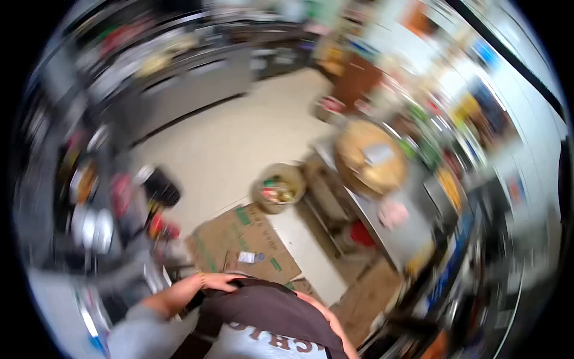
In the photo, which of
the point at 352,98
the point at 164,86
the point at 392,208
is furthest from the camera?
the point at 352,98

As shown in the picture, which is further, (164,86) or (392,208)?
(164,86)

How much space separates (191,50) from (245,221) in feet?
4.874

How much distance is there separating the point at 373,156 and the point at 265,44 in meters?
1.646

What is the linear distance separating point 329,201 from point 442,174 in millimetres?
783

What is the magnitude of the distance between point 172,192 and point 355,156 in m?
1.277

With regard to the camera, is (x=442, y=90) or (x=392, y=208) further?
(x=442, y=90)

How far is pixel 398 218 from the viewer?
752 mm

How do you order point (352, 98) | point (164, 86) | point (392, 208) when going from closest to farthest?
point (392, 208) → point (164, 86) → point (352, 98)

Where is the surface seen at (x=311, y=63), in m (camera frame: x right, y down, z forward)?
(0.237, -1.449, 1.899)

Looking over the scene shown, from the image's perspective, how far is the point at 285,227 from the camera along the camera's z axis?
4.563 feet

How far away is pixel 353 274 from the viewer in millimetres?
1314

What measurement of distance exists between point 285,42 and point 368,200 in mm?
1873

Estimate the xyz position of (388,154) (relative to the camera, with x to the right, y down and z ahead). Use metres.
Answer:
(0.454, -0.129, 0.778)

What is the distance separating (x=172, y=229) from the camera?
1126 mm

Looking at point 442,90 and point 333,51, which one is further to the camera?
point 333,51

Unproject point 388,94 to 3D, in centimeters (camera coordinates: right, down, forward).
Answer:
(79.8, -72.5, 124.9)

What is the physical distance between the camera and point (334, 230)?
1235 mm

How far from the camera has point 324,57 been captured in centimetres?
177.4

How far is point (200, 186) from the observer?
1.482 metres

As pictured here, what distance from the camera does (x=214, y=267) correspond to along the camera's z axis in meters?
1.183

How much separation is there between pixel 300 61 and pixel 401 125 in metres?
1.477

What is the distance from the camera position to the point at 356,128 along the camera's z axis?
825mm
